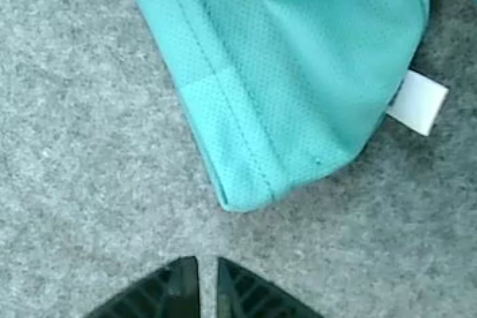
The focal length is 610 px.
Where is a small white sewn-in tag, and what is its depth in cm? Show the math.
Pixel: (418, 101)
Edges: (405, 126), (429, 78)
Size in pixels = √((429 - 405)² + (126 - 78)²) = 54 px
Physical size ≈ 1.4 cm
Distance from the camera = focal length × physical size / size in pixels = 610 × 1.4 / 54 = 15.8 cm
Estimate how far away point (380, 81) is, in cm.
16.0
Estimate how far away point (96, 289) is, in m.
0.201
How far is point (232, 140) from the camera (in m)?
0.172
